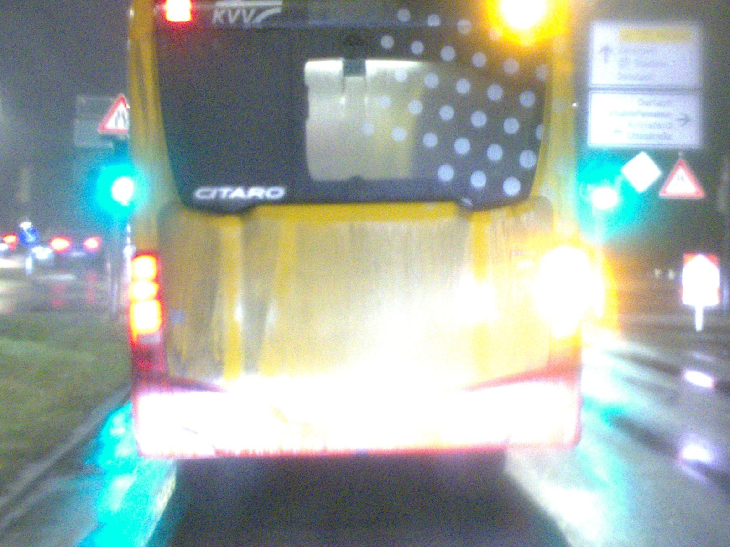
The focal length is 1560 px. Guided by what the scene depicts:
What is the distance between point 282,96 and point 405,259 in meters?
1.05

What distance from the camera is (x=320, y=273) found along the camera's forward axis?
8095mm

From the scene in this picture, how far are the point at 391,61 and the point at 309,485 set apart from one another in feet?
7.33

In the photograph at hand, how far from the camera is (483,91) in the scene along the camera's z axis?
26.8 feet

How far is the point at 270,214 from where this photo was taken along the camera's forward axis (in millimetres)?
8110

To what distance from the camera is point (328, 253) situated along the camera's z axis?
8061mm

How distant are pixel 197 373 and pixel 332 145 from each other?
137 cm

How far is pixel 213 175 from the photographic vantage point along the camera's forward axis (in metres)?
8.11

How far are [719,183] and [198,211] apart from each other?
936 inches

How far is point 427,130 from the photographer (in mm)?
8106

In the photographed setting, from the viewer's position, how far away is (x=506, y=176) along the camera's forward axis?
815cm

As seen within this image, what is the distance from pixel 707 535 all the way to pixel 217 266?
2959mm

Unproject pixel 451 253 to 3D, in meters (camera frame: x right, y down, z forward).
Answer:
(0.45, -0.10, 8.10)

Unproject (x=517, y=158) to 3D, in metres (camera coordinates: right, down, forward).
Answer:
(0.80, -0.60, 8.16)

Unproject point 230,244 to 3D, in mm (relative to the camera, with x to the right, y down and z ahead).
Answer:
(-698, -150, 8080)

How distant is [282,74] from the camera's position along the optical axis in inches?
318

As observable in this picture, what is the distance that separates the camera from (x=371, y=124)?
8.09 meters

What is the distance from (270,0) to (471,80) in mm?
1121
